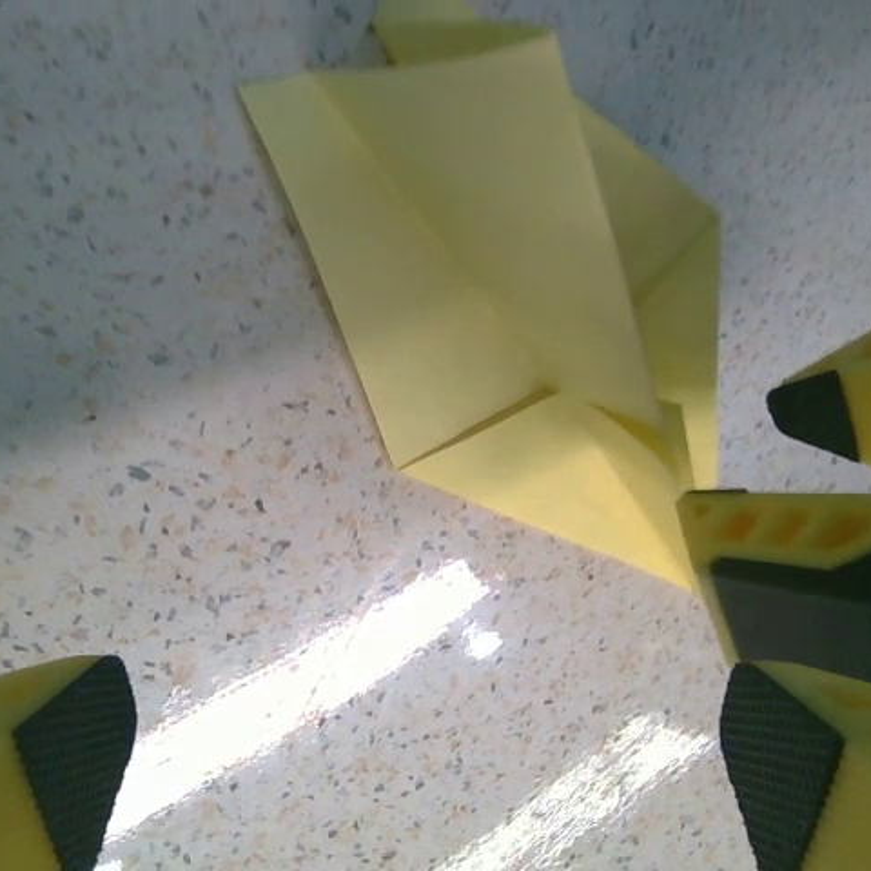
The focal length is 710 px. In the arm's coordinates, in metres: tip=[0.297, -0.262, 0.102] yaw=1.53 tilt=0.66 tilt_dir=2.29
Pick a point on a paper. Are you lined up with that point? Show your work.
Paper: at (518, 271)
Where the gripper would land if lowered vertically: (247, 561)
Error right in the image ≈ 0.063 m
Error up in the image ≈ 0.072 m
Image right, in the arm's axes = (cos(yaw), sin(yaw)) = (cos(1.53), sin(1.53)) = (0.041, 0.999)
Image up, in the arm's axes = (-sin(yaw), cos(yaw)) = (-0.999, 0.041)
Move = error right * image right + error up * image up = 0.063 * (0.041, 0.999) + 0.072 * (-0.999, 0.041) = (-0.069, 0.066) m
Goal = tip + move = (0.297, -0.262) + (-0.069, 0.066) = (0.228, -0.196) m
Length of the move = sqrt((-0.069)^2 + 0.066^2) = 0.095 m
Lined up (within 0.02 m)? 0.095 >= 0.02, so no
